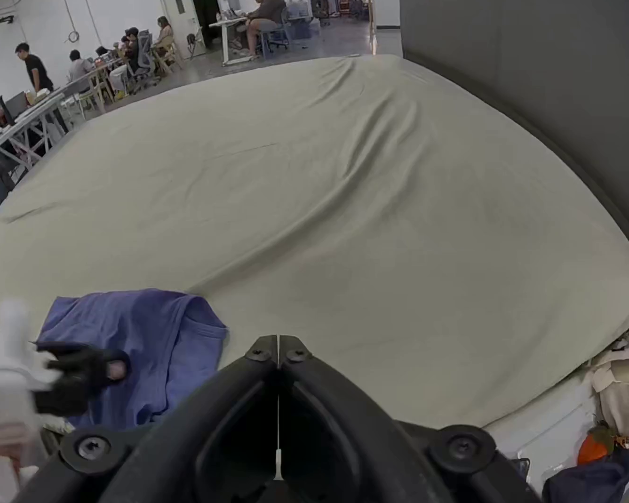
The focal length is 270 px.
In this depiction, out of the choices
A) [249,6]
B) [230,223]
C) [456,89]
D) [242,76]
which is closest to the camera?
[230,223]

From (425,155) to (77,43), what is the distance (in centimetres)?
862.2

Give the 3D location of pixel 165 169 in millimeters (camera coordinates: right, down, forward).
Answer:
(-346, -188, 539)

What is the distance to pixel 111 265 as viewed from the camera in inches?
14.27

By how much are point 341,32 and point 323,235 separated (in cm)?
668.2

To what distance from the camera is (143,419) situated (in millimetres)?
207

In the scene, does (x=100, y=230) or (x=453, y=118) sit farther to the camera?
(x=453, y=118)

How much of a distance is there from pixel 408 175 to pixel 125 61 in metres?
4.945

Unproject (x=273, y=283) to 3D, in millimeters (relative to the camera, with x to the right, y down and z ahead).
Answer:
(-51, 41, 334)

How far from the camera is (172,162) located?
1.830ft

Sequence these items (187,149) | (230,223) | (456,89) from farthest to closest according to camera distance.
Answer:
(456,89)
(187,149)
(230,223)

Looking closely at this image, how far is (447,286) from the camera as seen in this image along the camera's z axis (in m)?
0.316

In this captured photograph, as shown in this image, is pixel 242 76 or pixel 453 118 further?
pixel 242 76

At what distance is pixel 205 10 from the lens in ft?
13.818

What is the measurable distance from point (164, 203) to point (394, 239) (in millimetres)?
418

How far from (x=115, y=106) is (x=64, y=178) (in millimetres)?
4116

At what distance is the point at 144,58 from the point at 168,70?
804 millimetres

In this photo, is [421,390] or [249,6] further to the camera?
[249,6]

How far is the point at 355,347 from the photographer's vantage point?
0.279 meters

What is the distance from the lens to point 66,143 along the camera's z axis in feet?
2.858

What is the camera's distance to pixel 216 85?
3.213 ft

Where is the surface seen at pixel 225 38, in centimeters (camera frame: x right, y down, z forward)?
(-128.4, -328.6, 308.2)

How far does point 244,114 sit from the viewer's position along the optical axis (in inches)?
27.33
